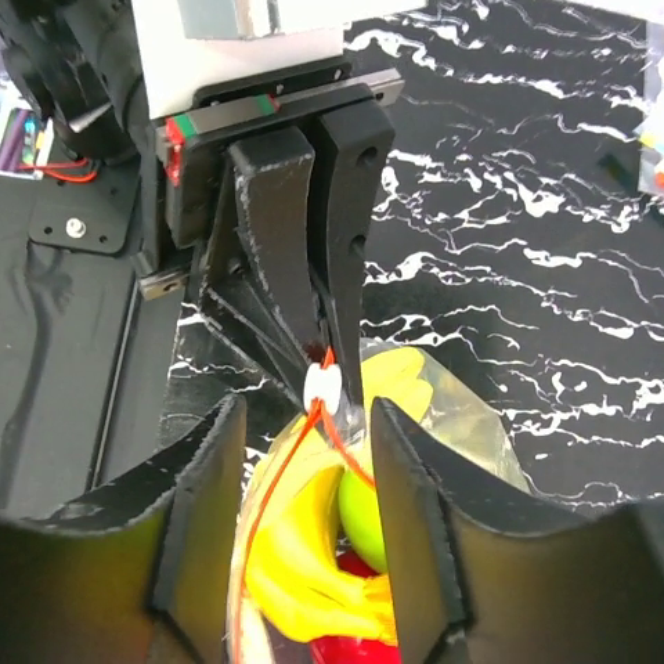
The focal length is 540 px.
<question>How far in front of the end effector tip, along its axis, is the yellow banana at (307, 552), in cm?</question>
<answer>0.7 centimeters</answer>
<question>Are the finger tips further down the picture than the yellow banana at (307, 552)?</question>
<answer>no</answer>
